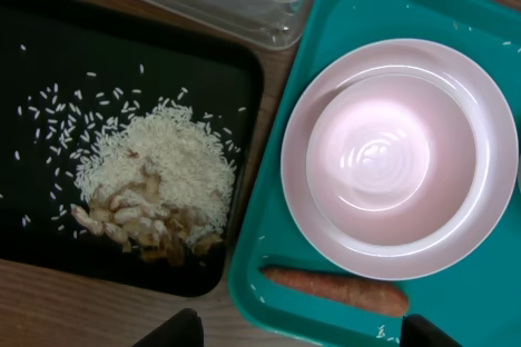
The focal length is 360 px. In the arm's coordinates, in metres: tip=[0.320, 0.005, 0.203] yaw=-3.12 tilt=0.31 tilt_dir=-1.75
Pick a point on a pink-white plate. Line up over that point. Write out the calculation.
Pink-white plate: at (414, 206)
Going straight down, the gripper lands at: (286, 208)
Offset right in the picture ~ 0.105 m
Offset up in the picture ~ 0.000 m
Picture right, in the arm's axes = (cos(yaw), sin(yaw)) = (cos(-3.12), sin(-3.12)) = (-1.000, -0.022)
Picture up, in the arm's axes = (-sin(yaw), cos(yaw)) = (0.022, -1.000)
Move = offset right * picture right + offset up * picture up = 0.105 * (-1.000, -0.022) + 0.000 * (0.022, -1.000) = (-0.105, -0.002) m
Goal = tip + move = (0.320, 0.005) + (-0.105, -0.002) = (0.215, 0.003) m
Distance to move = sqrt((-0.105)**2 + (-0.002)**2) = 0.105 m
Lined up before the move (within 0.02 m)? 0.105 >= 0.02, so no
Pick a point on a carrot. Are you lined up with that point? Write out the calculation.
Carrot: at (374, 296)
Going straight down, the gripper lands at: (286, 208)
Offset right in the picture ~ 0.071 m
Offset up in the picture ~ -0.073 m
Picture right, in the arm's axes = (cos(yaw), sin(yaw)) = (cos(-3.12), sin(-3.12)) = (-1.000, -0.022)
Picture up, in the arm's axes = (-sin(yaw), cos(yaw)) = (0.022, -1.000)
Move = offset right * picture right + offset up * picture up = 0.071 * (-1.000, -0.022) + (-0.073) * (0.022, -1.000) = (-0.073, 0.071) m
Goal = tip + move = (0.320, 0.005) + (-0.073, 0.071) = (0.247, 0.076) m
Distance to move = sqrt((-0.073)**2 + 0.071**2) = 0.102 m
Lined up (within 0.02 m)? 0.102 >= 0.02, so no
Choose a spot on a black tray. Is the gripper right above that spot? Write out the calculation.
Black tray: at (80, 39)
Going straight down, the gripper lands at: (286, 208)
Offset right in the picture ~ -0.154 m
Offset up in the picture ~ 0.126 m
Picture right, in the arm's axes = (cos(yaw), sin(yaw)) = (cos(-3.12), sin(-3.12)) = (-1.000, -0.022)
Picture up, in the arm's axes = (-sin(yaw), cos(yaw)) = (0.022, -1.000)
Move = offset right * picture right + offset up * picture up = -0.154 * (-1.000, -0.022) + 0.126 * (0.022, -1.000) = (0.157, -0.123) m
Goal = tip + move = (0.320, 0.005) + (0.157, -0.123) = (0.477, -0.118) m
Distance to move = sqrt(0.157**2 + (-0.123)**2) = 0.199 m
Lined up (within 0.02 m)? 0.199 >= 0.02, so no
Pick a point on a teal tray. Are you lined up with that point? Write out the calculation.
Teal tray: at (510, 300)
Going straight down, the gripper lands at: (286, 208)
Offset right in the picture ~ 0.205 m
Offset up in the picture ~ -0.090 m
Picture right, in the arm's axes = (cos(yaw), sin(yaw)) = (cos(-3.12), sin(-3.12)) = (-1.000, -0.022)
Picture up, in the arm's axes = (-sin(yaw), cos(yaw)) = (0.022, -1.000)
Move = offset right * picture right + offset up * picture up = 0.205 * (-1.000, -0.022) + (-0.090) * (0.022, -1.000) = (-0.207, 0.085) m
Goal = tip + move = (0.320, 0.005) + (-0.207, 0.085) = (0.113, 0.090) m
Distance to move = sqrt((-0.207)**2 + 0.085**2) = 0.224 m
Lined up (within 0.02 m)? 0.224 >= 0.02, so no
